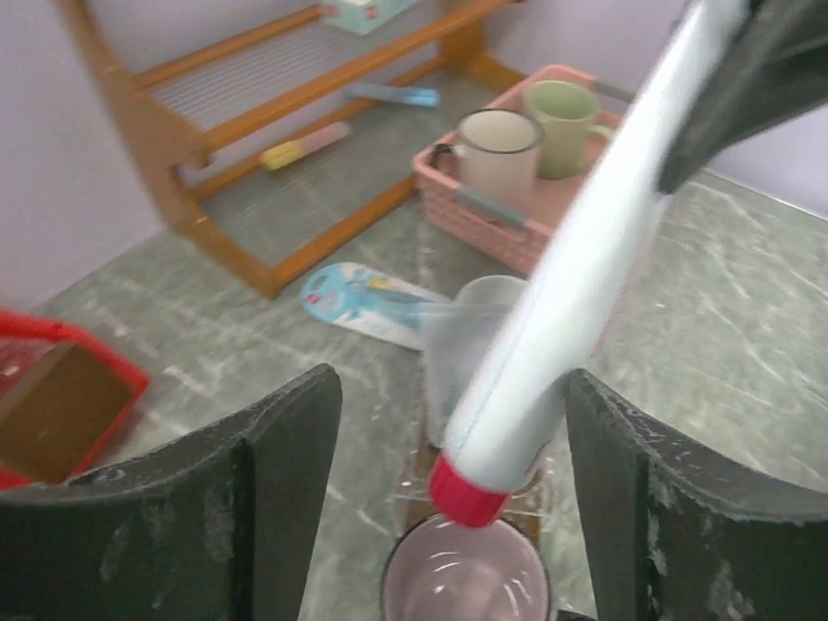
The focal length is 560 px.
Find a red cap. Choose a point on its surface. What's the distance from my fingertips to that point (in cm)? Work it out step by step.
Where the fingertips would meet: at (451, 379), depth ≈ 14.9 cm
Red cap: at (470, 490), depth ≈ 15.7 cm
Forward = object depth − fingertip depth = 15.7 − 14.9 = 0.8 cm
Right of the fingertips ≈ 0.5 cm
Down from the fingertips ≈ 3.2 cm
Distance = √(forward² + right² + down²) = √(0.8² + 0.5² + 3.2²) = 3.3 cm
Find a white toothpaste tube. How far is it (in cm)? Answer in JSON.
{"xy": [581, 265], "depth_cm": 13.6}
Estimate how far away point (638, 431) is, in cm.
9.8
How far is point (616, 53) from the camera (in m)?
0.760
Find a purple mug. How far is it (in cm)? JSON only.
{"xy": [465, 585], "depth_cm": 36.1}
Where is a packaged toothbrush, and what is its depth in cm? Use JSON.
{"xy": [360, 294], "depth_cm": 55.7}
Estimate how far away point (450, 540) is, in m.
0.333
